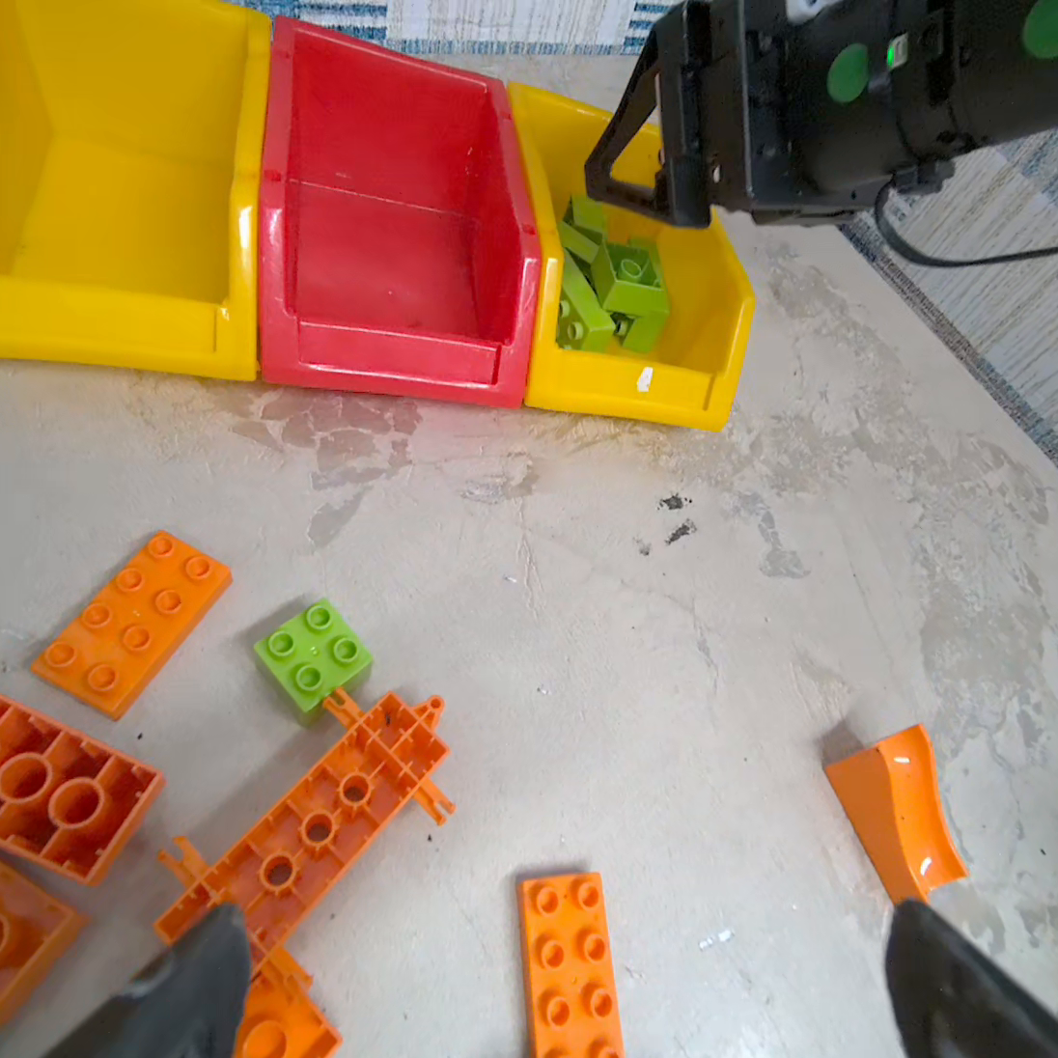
Suppose the length of the red bin near [400, 235] minus the length of the orange brick near [123, 637] came out above zero. Must something have gone wrong? no
The orange brick near [123, 637] would fall on which page of a book spread, left or right, if the image is printed mirrored? right
Along a one-metre shelf, which could you line up more of, end to end: the red bin near [400, 235] or the orange brick near [123, 637]? the orange brick
Which image half, right or left, should the arm drop a lid in so it is on the other side from the orange brick near [123, 637]? right
